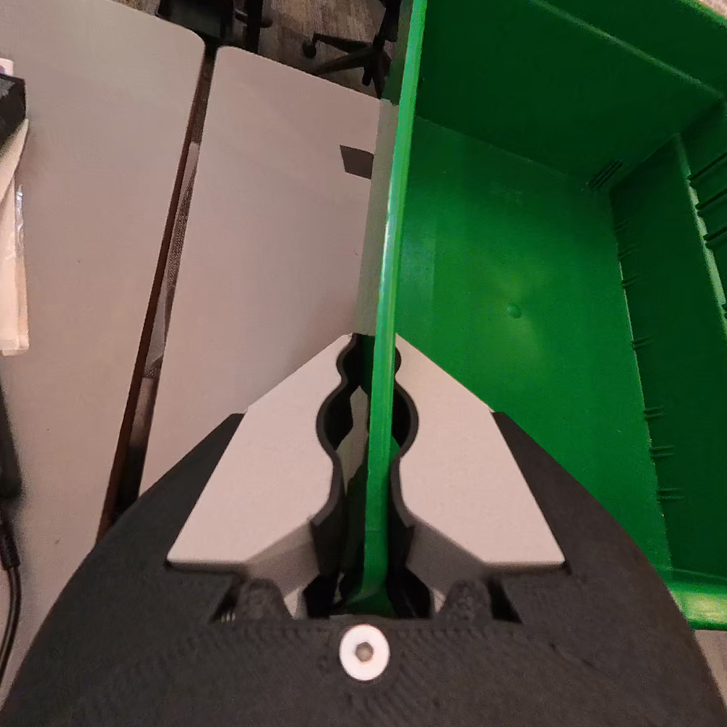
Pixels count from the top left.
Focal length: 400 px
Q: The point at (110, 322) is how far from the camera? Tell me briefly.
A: 255 mm or so.
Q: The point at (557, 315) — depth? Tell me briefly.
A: Looks like 243 mm.
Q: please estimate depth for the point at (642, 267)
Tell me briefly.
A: Depth: 258 mm.
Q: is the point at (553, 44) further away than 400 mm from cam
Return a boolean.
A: False
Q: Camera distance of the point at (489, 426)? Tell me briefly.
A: I'd say 90 mm.
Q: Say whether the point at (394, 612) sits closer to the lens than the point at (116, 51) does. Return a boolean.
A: True
